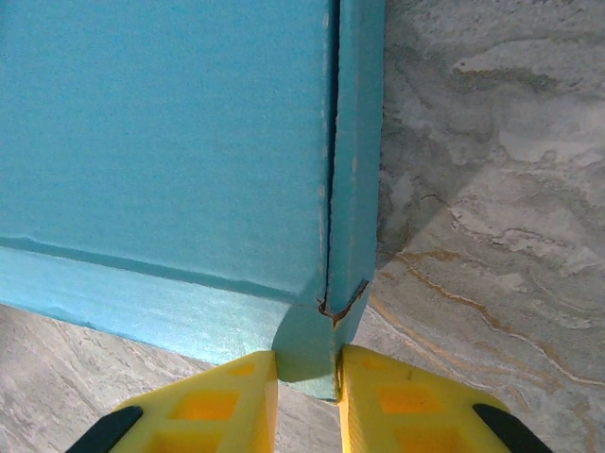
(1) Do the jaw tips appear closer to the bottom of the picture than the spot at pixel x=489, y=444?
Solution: No.
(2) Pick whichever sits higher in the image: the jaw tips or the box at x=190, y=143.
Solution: The box at x=190, y=143 is higher in the image.
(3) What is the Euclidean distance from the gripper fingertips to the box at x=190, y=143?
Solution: About 6.4 centimetres straight-line.
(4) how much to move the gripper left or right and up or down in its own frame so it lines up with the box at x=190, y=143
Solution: The gripper should go 3.0 centimetres left and 5.1 centimetres up.
